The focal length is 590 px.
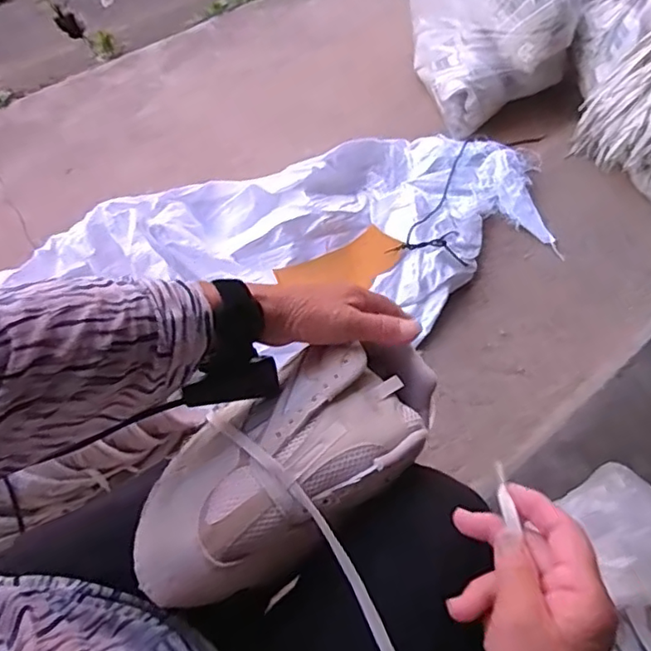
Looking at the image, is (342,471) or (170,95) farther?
(170,95)

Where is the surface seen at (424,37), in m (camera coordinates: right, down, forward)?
(0.220, -0.641, 1.264)

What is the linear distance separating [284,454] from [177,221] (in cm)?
71.2

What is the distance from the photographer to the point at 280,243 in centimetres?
103.9

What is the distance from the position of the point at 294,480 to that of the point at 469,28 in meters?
1.079

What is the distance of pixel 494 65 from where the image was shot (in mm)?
1126

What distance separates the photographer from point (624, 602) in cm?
66.1

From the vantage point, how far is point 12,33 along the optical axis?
1481 mm

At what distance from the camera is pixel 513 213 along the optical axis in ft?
3.548

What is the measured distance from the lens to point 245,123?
1.244m

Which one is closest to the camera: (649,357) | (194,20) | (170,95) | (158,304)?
(158,304)

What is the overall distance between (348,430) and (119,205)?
0.727m

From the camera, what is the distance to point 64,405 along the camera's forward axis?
355mm

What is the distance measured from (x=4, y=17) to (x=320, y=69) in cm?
86.0

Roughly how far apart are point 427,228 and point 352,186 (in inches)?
7.21

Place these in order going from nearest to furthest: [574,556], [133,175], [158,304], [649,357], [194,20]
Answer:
[574,556]
[158,304]
[649,357]
[133,175]
[194,20]

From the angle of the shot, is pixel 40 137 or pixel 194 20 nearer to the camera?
pixel 40 137

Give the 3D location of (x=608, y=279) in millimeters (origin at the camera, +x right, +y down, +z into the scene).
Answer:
(512, -84, 1041)

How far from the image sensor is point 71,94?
4.197 feet

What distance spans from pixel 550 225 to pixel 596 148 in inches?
7.67

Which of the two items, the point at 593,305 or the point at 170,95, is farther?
the point at 170,95

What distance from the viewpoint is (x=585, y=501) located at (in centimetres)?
69.8

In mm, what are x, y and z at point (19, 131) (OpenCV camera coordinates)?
(-643, -409, 1235)
